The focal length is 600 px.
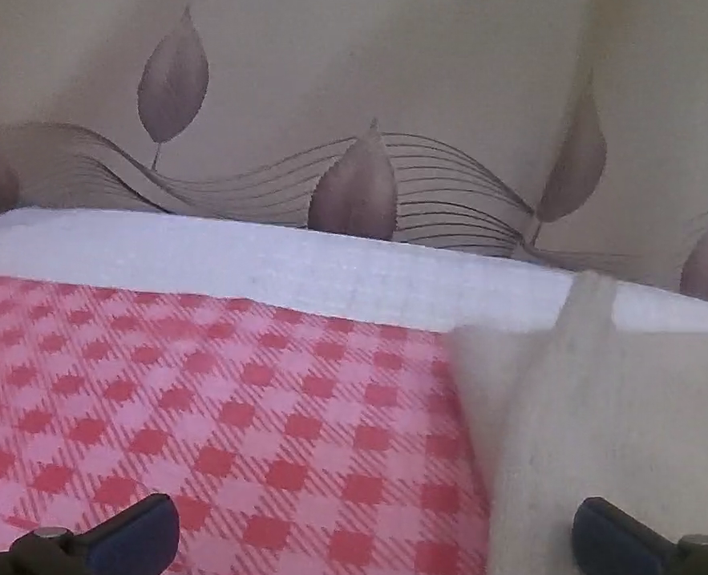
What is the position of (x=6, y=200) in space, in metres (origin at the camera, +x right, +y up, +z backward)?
(-0.255, 0.070, -0.387)

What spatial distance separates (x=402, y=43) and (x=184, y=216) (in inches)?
7.07

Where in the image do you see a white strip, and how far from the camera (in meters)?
(267,257), 0.337 meters

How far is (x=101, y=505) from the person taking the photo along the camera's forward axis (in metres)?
0.161

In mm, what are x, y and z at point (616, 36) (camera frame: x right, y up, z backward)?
(138, 139, -281)

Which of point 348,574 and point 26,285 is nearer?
point 348,574

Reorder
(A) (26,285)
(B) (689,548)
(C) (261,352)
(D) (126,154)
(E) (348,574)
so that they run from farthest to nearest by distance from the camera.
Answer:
(D) (126,154), (A) (26,285), (C) (261,352), (E) (348,574), (B) (689,548)

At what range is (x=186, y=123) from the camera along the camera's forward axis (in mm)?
371

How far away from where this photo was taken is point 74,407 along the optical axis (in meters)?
0.202

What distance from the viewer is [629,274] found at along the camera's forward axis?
34.5 centimetres

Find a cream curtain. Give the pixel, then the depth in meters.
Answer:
[386, 24], 0.324 meters

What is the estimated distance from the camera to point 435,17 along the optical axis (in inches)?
12.49

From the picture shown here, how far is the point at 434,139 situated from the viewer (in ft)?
1.143

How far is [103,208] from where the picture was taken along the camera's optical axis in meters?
0.401

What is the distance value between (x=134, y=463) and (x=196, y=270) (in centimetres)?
15.1

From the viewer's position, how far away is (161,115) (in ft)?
1.220

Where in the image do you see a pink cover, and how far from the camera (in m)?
(130, 402), 0.208 m

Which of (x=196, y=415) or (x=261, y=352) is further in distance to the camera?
(x=261, y=352)

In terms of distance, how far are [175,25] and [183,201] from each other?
11.9cm

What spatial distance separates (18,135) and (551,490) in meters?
0.393
